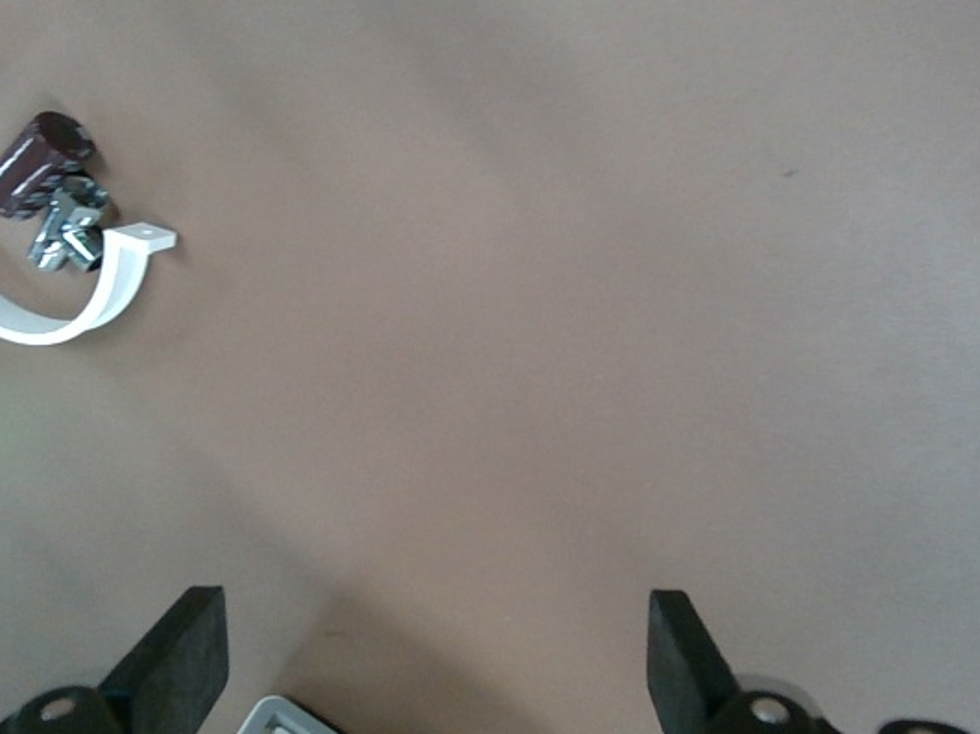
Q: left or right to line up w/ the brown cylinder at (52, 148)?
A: left
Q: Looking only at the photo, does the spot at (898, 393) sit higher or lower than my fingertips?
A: higher
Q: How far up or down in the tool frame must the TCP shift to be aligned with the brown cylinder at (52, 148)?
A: up by 15.0 cm
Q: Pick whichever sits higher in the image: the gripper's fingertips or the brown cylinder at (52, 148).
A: the brown cylinder at (52, 148)
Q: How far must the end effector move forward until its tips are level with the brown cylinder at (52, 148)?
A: 20.6 cm
